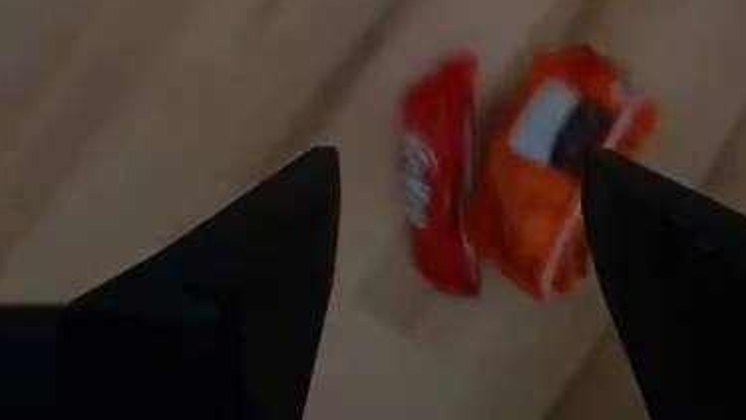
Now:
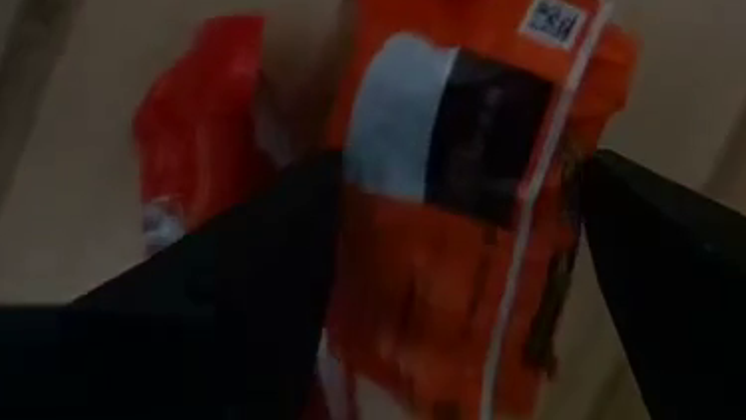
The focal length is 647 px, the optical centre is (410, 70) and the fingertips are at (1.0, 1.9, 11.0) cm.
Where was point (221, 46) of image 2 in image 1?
[455, 71]
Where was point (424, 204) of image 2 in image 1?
[545, 159]
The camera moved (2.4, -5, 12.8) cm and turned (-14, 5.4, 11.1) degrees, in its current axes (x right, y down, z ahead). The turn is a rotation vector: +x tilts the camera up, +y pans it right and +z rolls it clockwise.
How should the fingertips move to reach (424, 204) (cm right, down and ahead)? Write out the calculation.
In image 1: (545, 159)
Lens distortion: small
With the camera's turn undone = (545, 159) rotated by (14, -5.4, -11.1) degrees = (482, -21)
Disparity in y = -21 − 204 = -225 px
Pixels from centre = -21 − 70 = -91 px
Depth = (focal length × move down − pixels from centre × move ahead) ÷ disparity = (647 × (-5) − (-91) × 12.8) ÷ (-225) = (-3235 − (-1164.8)) ÷ (-225) = -2070.2 ÷ (-225) = 9.2 cm
Right of the camera = (x − centre x) × depth ÷ focal length = (424 − 410) × 9.2 ÷ 647 = 0.2 cm
Down from the camera = (y − centre y) × depth ÷ focal length = (204 − 70) × 9.2 ÷ 647 = 1.9 cm
From the fingertips = (right, down, depth) − fingertips = (0.2, 1.9, 9.2) − (1.0, 1.9, 11.0) = (-0.8, 0.0, -1.8) cm
Between the fingers? yes
